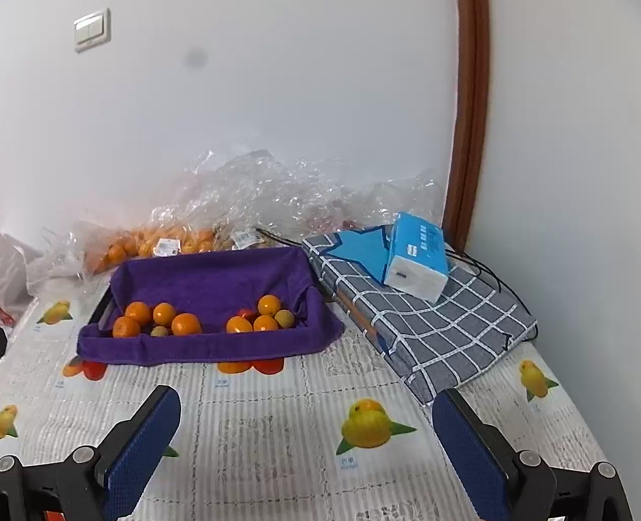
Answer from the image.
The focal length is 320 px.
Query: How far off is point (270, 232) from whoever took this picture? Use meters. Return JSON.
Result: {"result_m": 0.58}
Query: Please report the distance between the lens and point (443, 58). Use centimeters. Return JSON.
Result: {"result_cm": 57}
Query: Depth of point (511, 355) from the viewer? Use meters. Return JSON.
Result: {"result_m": 0.38}
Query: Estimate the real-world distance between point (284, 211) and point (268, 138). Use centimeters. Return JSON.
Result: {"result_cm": 16}
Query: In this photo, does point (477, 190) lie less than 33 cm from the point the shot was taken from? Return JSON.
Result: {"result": false}
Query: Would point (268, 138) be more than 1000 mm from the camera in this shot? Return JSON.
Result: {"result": false}
